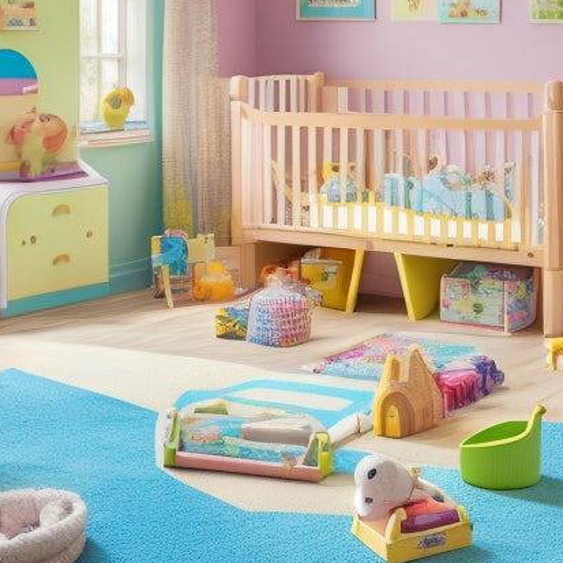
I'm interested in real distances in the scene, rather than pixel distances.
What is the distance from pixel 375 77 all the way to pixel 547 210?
156 centimetres

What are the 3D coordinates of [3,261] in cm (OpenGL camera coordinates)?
(-102, 8, -508)

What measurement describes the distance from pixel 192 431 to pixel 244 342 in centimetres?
145

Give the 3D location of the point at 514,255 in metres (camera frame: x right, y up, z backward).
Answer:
(0.87, 0.10, -5.11)

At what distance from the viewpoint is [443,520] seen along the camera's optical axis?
9.54 feet

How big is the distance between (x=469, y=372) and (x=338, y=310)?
61.2 inches

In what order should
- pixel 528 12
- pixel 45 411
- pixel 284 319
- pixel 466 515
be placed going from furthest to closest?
pixel 528 12, pixel 284 319, pixel 45 411, pixel 466 515

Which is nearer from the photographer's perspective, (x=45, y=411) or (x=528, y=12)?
(x=45, y=411)

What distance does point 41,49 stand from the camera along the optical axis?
537 centimetres

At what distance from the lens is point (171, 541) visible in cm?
294

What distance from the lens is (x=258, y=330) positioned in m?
4.87

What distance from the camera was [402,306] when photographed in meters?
5.73

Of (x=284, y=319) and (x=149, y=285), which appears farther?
(x=149, y=285)

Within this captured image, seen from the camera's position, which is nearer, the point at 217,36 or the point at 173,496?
the point at 173,496

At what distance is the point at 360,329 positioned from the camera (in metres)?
5.22

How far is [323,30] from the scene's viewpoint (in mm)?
6362

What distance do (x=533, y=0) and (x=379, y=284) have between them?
139cm

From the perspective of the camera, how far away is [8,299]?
5175 mm

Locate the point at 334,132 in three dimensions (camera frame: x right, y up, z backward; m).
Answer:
(0.25, 0.70, -6.43)

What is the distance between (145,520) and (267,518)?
270mm

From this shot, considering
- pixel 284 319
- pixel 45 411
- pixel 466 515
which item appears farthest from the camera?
pixel 284 319

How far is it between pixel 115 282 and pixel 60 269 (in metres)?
0.52

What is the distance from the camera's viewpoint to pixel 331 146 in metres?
6.08
